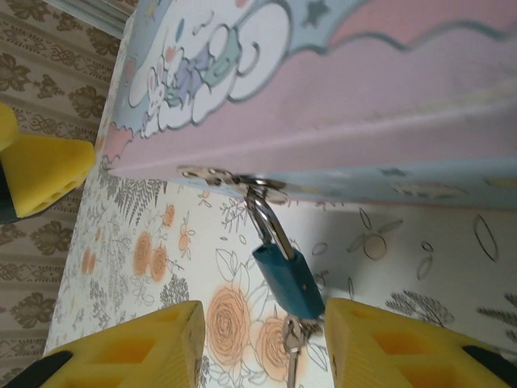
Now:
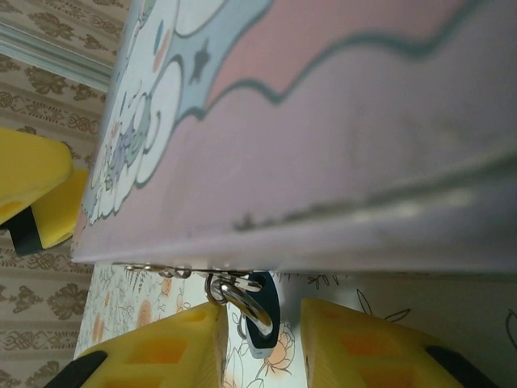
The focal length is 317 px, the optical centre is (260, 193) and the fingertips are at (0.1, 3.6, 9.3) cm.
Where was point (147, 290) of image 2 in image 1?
[146, 223]
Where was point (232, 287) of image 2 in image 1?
[263, 201]
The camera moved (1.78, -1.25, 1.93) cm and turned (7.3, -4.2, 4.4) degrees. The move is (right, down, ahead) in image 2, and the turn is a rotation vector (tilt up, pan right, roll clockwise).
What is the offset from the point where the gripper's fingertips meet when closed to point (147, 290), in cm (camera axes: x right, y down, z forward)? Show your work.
Same point in image 1: (146, 223)
Lens distortion: small
Without the rotation = (146, 223) rotated by (-7.3, 4.2, -4.4) degrees = (174, 271)
Disparity in x = 174 − 147 = 27 px
Pixels from centre = 174 − 260 = -86 px
Depth = (focal length × move right − pixels from centre × move ahead) ÷ disparity = (317 × 1.78 − (-86) × 1.93) ÷ 27 = (564.26 − (-165.98)) ÷ 27 = 730.24 ÷ 27 = 27.0 cm
Right of the camera ≈ -9.8 cm
Down from the camera ≈ 8.3 cm
Offset = (right, down, depth) − fingertips = (-9.8, 8.3, 27.0) − (0.1, 3.6, 9.3) = (-9.9, 4.7, 17.7) cm
Between the fingers? no
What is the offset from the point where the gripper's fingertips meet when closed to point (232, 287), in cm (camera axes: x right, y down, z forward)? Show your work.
Same point in image 1: (263, 201)
Lens distortion: small
Without the rotation = (263, 201) rotated by (-7.3, 4.2, -4.4) degrees = (289, 241)
Disparity in x = 289 − 232 = 57 px
Pixels from centre = 289 − 260 = 29 px
Depth = (focal length × move right − pixels from centre × move ahead) ÷ disparity = (317 × 1.78 − 29 × 1.93) ÷ 57 = (564.26 − 55.97) ÷ 57 = 508.29 ÷ 57 = 8.9 cm
Right of the camera = (x − centre x) × depth ÷ focal length = (232 − 260) × 8.9 ÷ 317 = -0.8 cm
Down from the camera = (y − centre y) × depth ÷ focal length = (287 − 193) × 8.9 ÷ 317 = 2.6 cm
Offset = (right, down, depth) − fingertips = (-0.8, 2.6, 8.9) − (0.1, 3.6, 9.3) = (-0.9, -1.0, -0.4) cm
Between the fingers? maybe
